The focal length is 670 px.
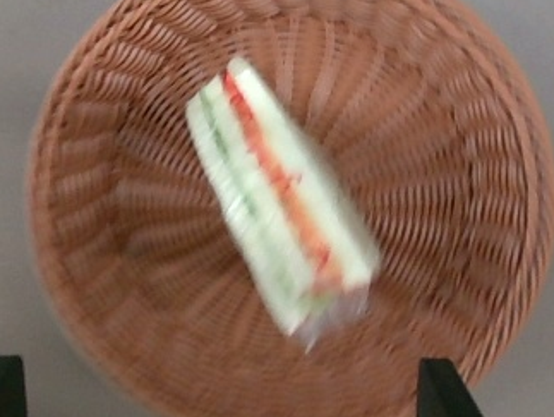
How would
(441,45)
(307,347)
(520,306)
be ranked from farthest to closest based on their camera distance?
(307,347), (520,306), (441,45)

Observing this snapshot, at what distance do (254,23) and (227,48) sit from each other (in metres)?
0.022

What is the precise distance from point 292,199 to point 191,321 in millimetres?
154

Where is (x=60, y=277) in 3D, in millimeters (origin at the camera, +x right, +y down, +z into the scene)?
(-126, 39, 391)

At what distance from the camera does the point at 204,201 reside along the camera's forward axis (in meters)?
0.415

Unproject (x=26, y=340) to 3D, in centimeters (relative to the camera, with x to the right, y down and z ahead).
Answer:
(-17.0, 8.9, 46.0)

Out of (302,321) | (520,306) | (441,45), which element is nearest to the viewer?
(302,321)

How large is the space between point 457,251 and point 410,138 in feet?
0.248

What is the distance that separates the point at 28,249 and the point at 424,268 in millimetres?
257

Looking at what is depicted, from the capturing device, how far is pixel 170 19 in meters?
0.357

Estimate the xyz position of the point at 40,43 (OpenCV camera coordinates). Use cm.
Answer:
(-14.6, -10.2, 40.3)

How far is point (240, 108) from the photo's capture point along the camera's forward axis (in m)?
0.352

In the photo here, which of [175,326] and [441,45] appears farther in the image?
[175,326]

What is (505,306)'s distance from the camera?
0.375m

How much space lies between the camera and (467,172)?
0.395 meters

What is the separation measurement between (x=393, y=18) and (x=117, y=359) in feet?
0.838

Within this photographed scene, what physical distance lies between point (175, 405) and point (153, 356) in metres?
0.033

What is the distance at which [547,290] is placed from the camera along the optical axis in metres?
0.429

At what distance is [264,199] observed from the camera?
325 millimetres

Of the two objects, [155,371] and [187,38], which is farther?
[155,371]

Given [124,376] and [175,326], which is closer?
[124,376]

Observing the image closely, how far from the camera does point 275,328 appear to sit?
1.435ft

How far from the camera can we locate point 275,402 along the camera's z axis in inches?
16.73
